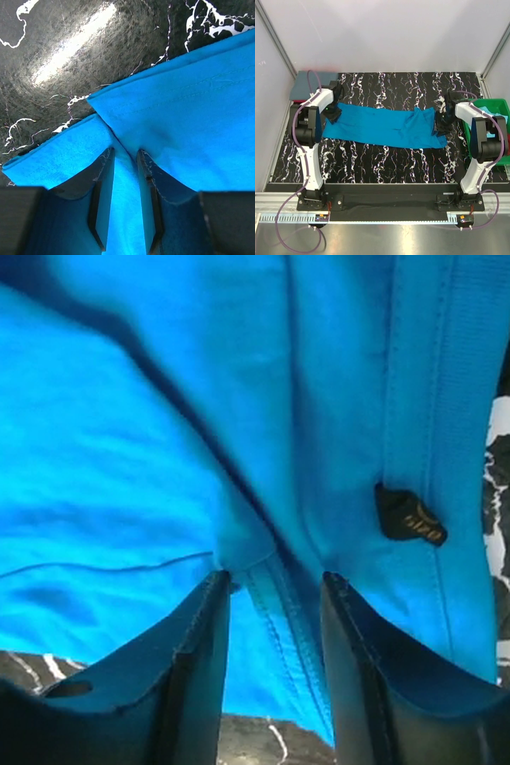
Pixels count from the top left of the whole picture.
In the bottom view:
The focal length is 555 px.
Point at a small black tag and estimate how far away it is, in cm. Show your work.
Position in the image: (408, 514)
Endpoints: (378, 509), (444, 527)
Size in the image = √((444 − 378)² + (527 − 509)²) = 68 px
Actual size ≈ 1.6 cm
Depth = focal length × actual size ÷ size in the image = 555 × 1.6 ÷ 68 = 13.1 cm
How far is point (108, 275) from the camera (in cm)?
10.6
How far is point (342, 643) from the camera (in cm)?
9.3
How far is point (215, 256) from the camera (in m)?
0.100
